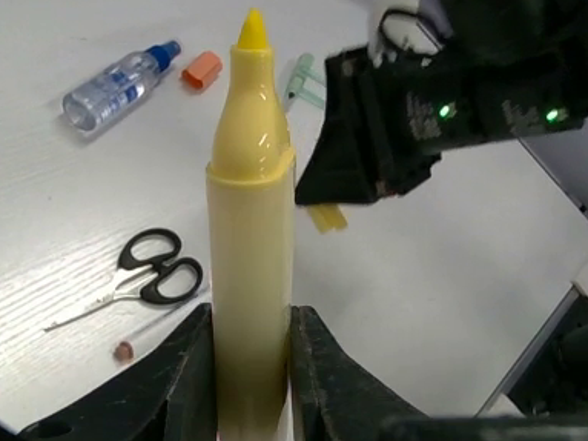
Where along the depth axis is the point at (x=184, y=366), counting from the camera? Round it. 10 centimetres
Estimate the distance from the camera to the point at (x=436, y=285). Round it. 56 centimetres
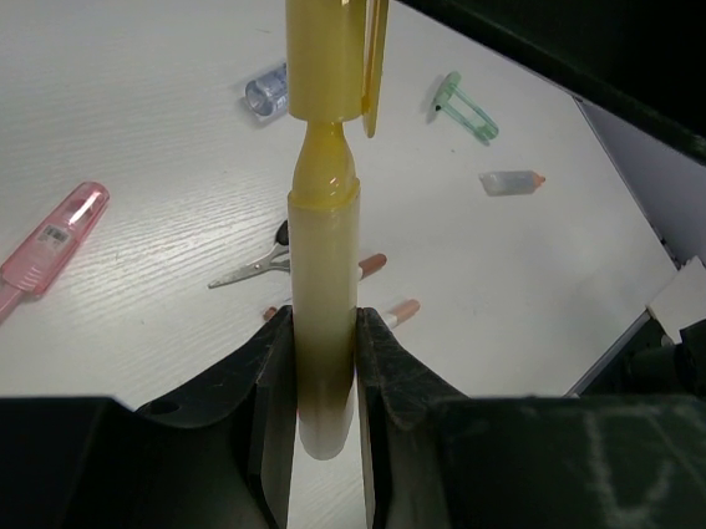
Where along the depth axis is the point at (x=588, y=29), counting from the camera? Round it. 8 centimetres
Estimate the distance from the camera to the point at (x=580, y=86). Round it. 8 centimetres
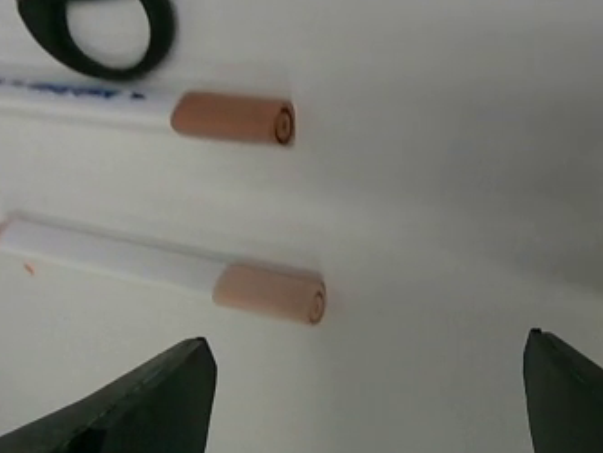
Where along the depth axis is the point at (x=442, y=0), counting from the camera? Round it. 16 centimetres
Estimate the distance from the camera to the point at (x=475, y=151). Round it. 17 centimetres
